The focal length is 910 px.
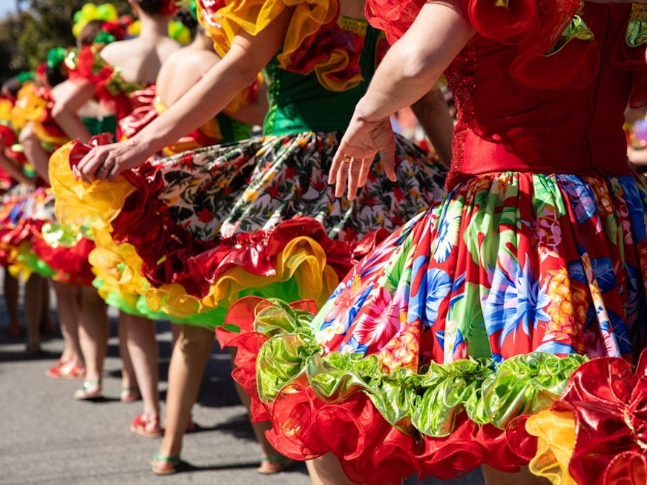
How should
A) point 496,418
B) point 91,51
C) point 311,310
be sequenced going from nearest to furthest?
point 496,418 → point 311,310 → point 91,51

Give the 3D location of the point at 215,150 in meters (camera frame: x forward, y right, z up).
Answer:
(3.28, -0.39, 0.33)

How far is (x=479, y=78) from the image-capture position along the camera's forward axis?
6.56 feet

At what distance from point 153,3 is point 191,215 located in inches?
76.7

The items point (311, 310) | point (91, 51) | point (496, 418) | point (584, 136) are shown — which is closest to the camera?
point (496, 418)

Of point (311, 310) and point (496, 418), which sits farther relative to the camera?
point (311, 310)

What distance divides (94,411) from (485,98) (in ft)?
12.6

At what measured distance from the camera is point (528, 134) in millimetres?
1971

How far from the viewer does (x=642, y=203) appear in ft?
6.58

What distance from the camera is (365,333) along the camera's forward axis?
1968 millimetres

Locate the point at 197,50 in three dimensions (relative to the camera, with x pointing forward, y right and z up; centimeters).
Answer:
(396, -55, 84)

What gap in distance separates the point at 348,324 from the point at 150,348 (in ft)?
9.09

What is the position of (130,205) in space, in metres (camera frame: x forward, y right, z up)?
(3.01, -0.64, 0.12)

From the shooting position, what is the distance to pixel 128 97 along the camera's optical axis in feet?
16.3

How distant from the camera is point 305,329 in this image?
223 cm

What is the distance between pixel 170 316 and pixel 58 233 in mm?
2505

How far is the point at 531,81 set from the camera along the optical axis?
1914 millimetres

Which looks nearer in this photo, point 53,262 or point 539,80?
point 539,80

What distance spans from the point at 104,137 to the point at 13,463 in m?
1.96

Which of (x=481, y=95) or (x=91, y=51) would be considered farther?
(x=91, y=51)

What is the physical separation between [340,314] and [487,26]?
723mm

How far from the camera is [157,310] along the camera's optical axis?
3157 millimetres

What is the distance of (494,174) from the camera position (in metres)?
2.00
